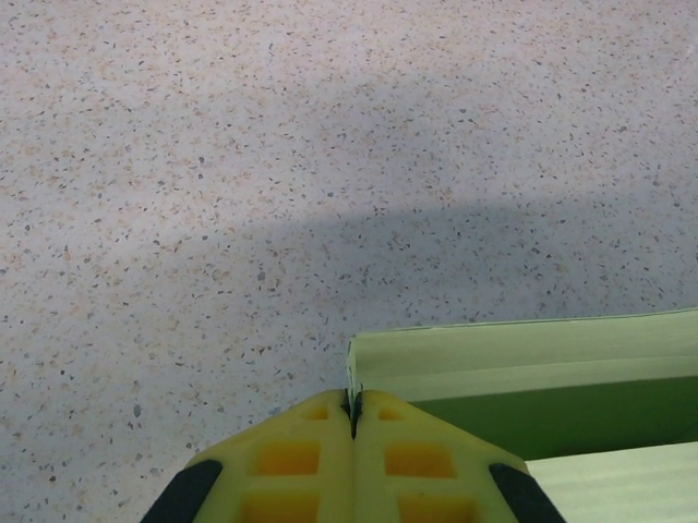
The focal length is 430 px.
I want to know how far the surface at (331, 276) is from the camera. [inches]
9.0 inches

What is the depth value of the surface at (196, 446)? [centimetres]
19.1 centimetres

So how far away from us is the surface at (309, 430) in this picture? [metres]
0.072 metres

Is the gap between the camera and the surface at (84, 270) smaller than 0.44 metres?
Yes

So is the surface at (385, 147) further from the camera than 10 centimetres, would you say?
Yes

